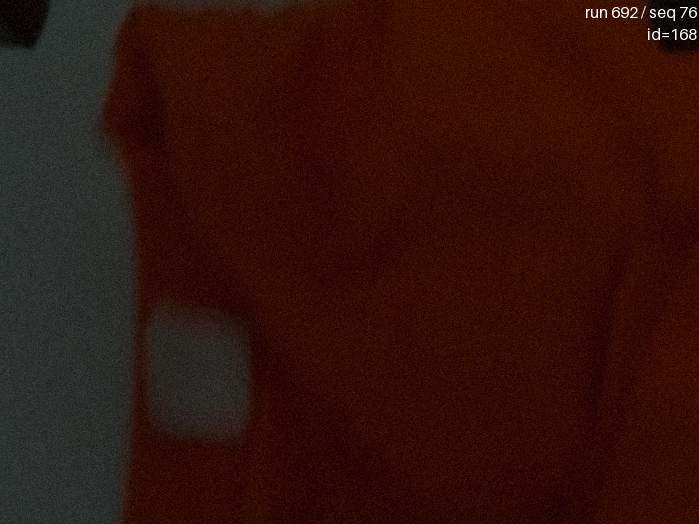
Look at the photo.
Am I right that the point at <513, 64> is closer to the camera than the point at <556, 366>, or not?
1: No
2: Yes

1

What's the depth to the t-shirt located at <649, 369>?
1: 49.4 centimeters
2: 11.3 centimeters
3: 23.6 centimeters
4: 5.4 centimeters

3

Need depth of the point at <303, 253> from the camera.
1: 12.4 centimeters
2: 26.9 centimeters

2

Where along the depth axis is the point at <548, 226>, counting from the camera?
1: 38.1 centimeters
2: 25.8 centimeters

2

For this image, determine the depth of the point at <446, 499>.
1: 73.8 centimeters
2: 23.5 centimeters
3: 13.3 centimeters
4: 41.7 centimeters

2

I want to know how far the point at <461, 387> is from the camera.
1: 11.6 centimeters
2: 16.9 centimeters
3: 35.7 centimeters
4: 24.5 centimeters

4

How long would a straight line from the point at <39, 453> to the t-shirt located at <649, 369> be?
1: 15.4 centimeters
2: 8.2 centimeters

1

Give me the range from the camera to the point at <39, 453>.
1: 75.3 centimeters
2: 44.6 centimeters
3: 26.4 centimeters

3

